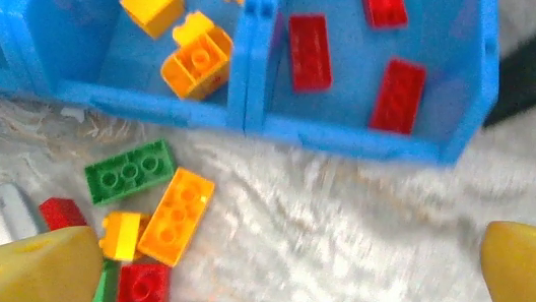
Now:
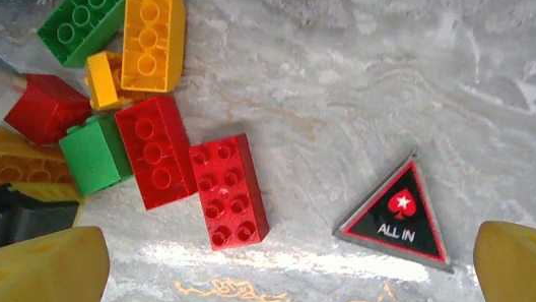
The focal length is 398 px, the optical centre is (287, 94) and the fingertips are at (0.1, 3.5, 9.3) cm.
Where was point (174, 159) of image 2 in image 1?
out of view
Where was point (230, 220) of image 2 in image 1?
out of view
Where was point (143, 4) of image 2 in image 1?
[185, 186]
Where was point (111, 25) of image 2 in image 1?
[149, 189]
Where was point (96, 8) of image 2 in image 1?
[145, 171]
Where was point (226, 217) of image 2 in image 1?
out of view
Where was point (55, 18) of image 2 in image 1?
[105, 163]
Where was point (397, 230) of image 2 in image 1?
out of view
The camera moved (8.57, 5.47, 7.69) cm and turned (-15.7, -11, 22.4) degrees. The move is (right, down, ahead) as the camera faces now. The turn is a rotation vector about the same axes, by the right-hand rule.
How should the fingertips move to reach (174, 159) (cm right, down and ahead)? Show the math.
Match in image 1: out of view, so can't triangulate
Estimated depth ≈ 24.4 cm
Right of the camera = (x − centre x) × depth / focal length = (174 − 287) × 24.4 / 398 = -6.9 cm
Down from the camera = (y − centre y) × depth / focal length = (159 − 94) × 24.4 / 398 = 4.0 cm
Offset = (right, down, depth) − fingertips = (-6.9, 4.0, 24.4) − (0.1, 3.5, 9.3) = (-7.0, 0.5, 15.1) cm
Would closing now pinch that exact spot? no
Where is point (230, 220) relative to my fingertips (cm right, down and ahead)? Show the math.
Match in image 1: out of view, so can't triangulate
Estimated depth ≈ 23.4 cm
Right of the camera = (x − centre x) × depth / focal length = (230 − 287) × 23.4 / 398 = -3.4 cm
Down from the camera = (y − centre y) × depth / focal length = (220 − 94) × 23.4 / 398 = 7.4 cm
Offset = (right, down, depth) − fingertips = (-3.4, 7.4, 23.4) − (0.1, 3.5, 9.3) = (-3.5, 3.9, 14.1) cm
Would closing now pinch that exact spot? no
